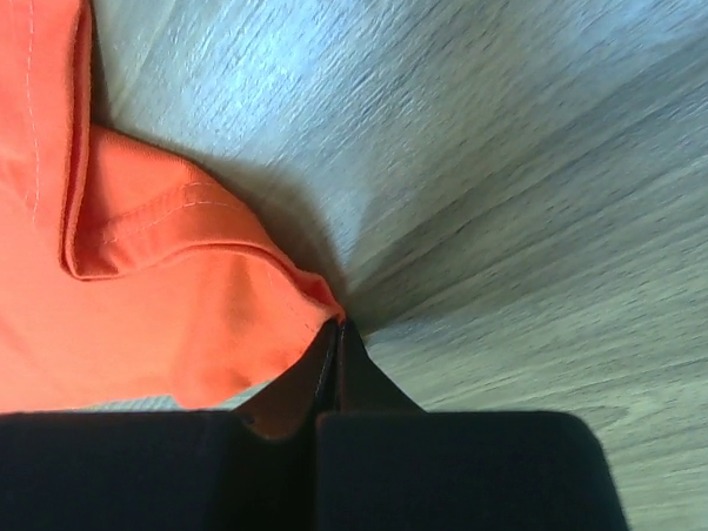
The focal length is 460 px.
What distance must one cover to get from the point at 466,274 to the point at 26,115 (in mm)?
122

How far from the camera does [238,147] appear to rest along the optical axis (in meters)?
0.12

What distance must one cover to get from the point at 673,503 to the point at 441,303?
0.13 metres

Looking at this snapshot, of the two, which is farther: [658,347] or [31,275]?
[31,275]

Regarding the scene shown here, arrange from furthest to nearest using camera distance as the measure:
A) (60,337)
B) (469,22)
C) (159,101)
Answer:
(60,337) → (159,101) → (469,22)

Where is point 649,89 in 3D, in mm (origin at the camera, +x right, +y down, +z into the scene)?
(55, -33, 84)

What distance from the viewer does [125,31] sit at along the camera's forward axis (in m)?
0.10

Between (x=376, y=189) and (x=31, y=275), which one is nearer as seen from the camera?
(x=376, y=189)

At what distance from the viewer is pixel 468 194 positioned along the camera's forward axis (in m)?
0.11

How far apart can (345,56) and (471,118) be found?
29mm

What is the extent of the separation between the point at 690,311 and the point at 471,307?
5.4 cm

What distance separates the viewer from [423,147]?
0.10 meters

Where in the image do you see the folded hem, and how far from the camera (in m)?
[189,224], 0.123 m

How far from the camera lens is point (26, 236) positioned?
160mm

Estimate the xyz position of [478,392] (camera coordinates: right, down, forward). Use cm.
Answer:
(4.2, 4.3, 15.4)

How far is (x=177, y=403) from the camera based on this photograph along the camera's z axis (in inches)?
8.66

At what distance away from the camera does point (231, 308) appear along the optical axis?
155 millimetres

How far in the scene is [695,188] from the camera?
93 mm
